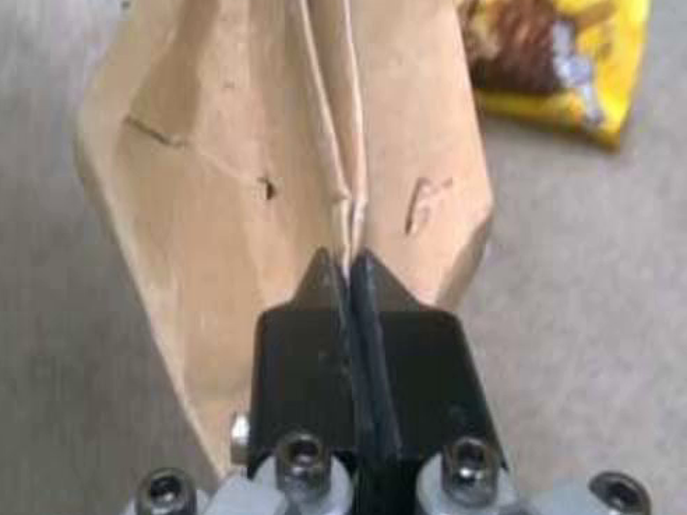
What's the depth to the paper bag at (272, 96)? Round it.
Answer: 16 cm.
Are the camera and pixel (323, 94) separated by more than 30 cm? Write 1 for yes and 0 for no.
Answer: 0
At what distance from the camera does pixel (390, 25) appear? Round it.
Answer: 18 cm.
